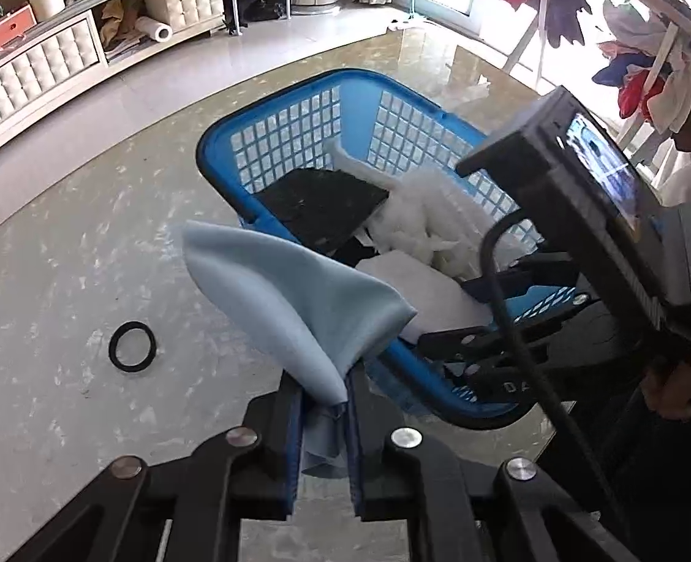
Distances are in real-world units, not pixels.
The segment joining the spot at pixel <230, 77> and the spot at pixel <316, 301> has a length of 141.6 cm.
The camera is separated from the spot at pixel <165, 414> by 26.3 cm.
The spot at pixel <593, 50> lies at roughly 120.2 cm from the camera.
